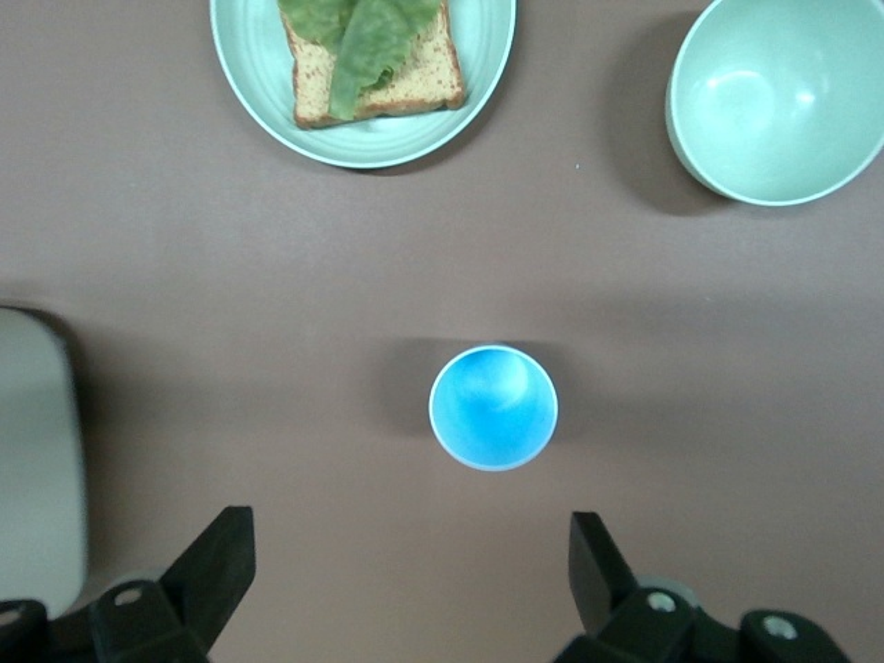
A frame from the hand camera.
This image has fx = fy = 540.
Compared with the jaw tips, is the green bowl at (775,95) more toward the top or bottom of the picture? top
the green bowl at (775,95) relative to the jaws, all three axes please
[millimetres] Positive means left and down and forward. (-232, -207, +213)
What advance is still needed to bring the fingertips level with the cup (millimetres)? 241
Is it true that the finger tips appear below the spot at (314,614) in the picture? no
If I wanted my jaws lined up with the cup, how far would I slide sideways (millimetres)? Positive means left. -45
